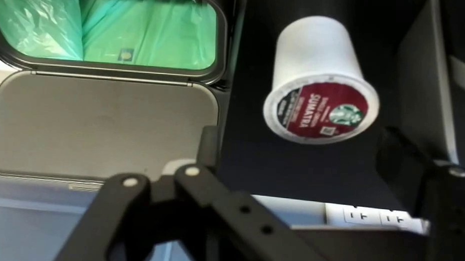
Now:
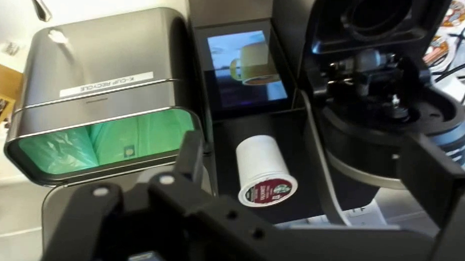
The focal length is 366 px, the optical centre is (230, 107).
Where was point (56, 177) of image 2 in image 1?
[25, 59]
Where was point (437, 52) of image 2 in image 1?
out of view
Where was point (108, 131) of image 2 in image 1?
[108, 25]
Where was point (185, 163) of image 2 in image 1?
on the gripper
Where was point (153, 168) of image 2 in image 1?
[149, 83]
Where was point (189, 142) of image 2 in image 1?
on the gripper
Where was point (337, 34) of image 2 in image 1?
out of view
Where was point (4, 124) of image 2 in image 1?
out of view
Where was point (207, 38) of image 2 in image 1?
out of view
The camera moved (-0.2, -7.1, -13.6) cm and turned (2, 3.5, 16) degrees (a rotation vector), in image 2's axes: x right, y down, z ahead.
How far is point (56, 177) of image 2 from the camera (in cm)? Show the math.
In image 1: (25, 59)
Lens distortion: small
Corrected for the turn = (25, 59) rotated by (-2, -3.5, -16) degrees = (-9, 134)
Disparity in x = -9 − 56 = -65 px
Pixels from centre = -9 − 230 = -239 px
Depth = (focal length × move right − pixels from centre × move ahead) ÷ disparity = (366 × (-0.2) − (-239) × (-13.6)) ÷ (-65) = (-73.2 − 3250.4) ÷ (-65) = -3323.6 ÷ (-65) = 51.1 cm
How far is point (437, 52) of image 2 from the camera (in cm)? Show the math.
In image 1: out of view, so can't triangulate
Estimated depth ≈ 40.0 cm
